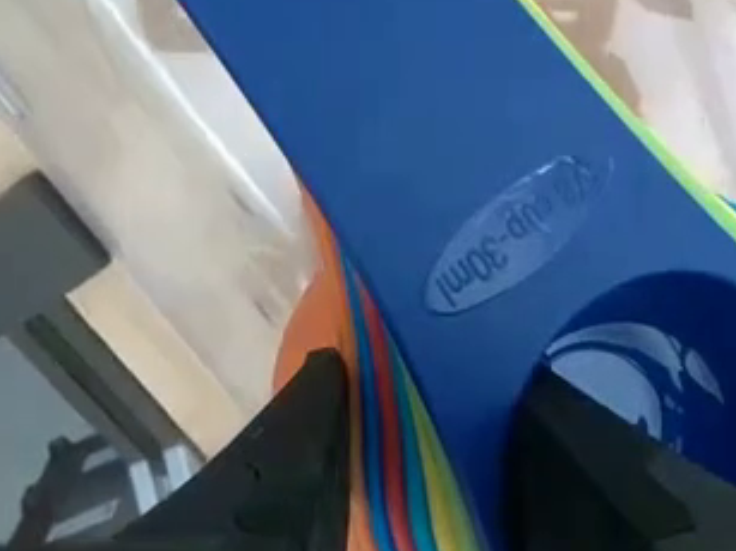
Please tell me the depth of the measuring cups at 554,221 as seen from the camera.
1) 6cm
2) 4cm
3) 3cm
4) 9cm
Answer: 4)
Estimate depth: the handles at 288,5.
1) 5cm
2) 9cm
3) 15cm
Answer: 2)
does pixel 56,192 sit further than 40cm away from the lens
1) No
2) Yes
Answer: 1)
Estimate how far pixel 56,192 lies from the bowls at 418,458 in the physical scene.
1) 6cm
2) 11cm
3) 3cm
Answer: 2)
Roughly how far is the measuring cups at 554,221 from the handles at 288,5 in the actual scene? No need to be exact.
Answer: 4cm.
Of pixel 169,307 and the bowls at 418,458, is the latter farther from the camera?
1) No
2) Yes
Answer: 1)
